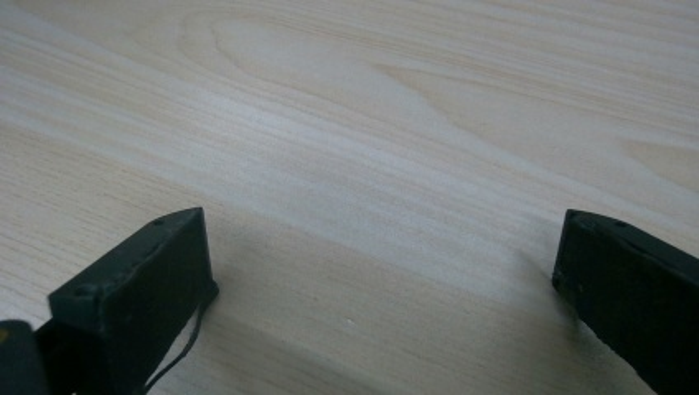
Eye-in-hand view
Is the distance from the camera to pixel x=553, y=109 greater than the distance to pixel x=58, y=265? True or false?
Answer:
True.
need distance pixel x=58, y=265 to pixel x=152, y=379
Answer:
44 millimetres.
Depth to pixel x=73, y=209, please.
Answer:
108 millimetres.
depth from camera for pixel x=152, y=379
Answer:
86 millimetres.
What depth would a depth sensor at the camera report for pixel x=615, y=107?
Answer:
124 millimetres.
Work out how far pixel x=220, y=94 is from pixel x=615, y=107.
Answer:
139 millimetres.
How distant is pixel x=553, y=109 from pixel x=73, y=209?
Answer:
159 millimetres.
